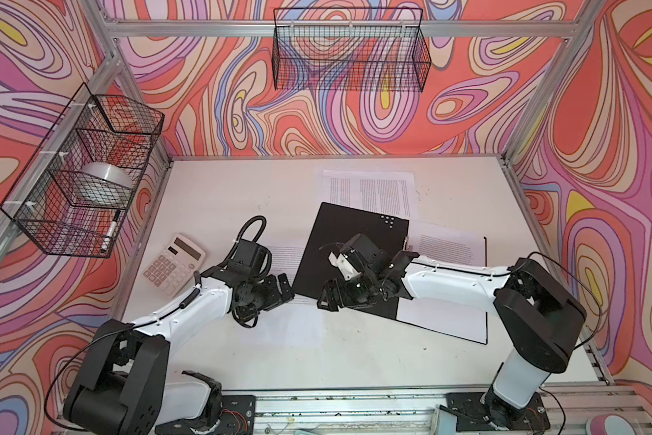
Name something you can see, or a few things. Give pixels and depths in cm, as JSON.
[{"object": "silver tape roll", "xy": [109, 183], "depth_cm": 70.8}]
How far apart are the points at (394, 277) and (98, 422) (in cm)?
46.1
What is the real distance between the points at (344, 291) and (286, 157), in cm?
62.6
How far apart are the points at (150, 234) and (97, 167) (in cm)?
32.7
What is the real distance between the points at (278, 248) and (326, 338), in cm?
27.9
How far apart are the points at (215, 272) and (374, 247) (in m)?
0.31
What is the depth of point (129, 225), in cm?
104.8
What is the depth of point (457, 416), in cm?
74.7
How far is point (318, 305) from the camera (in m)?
0.84
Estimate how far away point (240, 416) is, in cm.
73.9
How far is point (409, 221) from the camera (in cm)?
106.6
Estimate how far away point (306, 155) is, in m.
1.28
